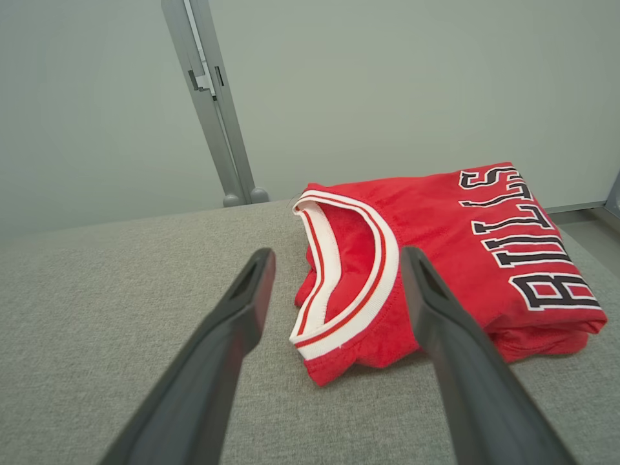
range to the spot at (77, 384)	22.6 centimetres
range to the spot at (163, 349)	24.1 centimetres
range to the spot at (344, 37)	53.5 centimetres
